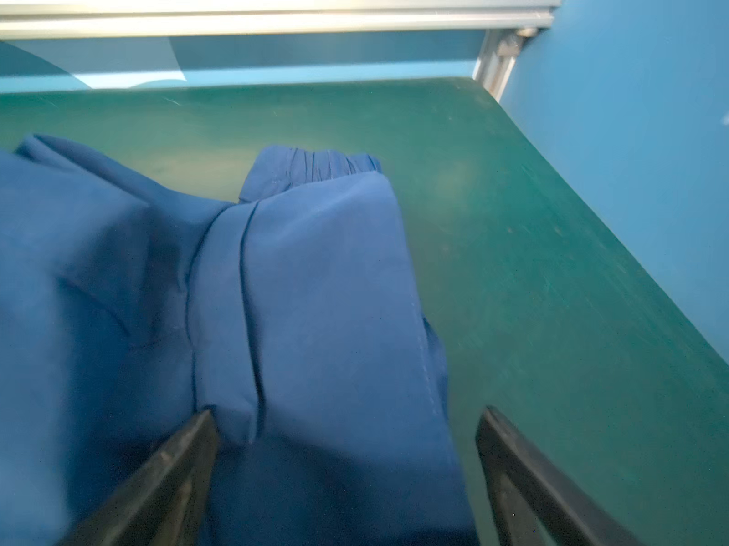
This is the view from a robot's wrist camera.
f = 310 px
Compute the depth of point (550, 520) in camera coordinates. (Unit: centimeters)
About 7.0 cm.
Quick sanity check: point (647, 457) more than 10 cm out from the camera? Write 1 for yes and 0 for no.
1
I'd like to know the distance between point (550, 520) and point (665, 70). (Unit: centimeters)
About 33.5 cm.
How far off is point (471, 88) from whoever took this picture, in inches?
About 16.2 in.
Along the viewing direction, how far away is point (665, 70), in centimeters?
About 25.4 cm.
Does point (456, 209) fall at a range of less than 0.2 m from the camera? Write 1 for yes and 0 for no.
0
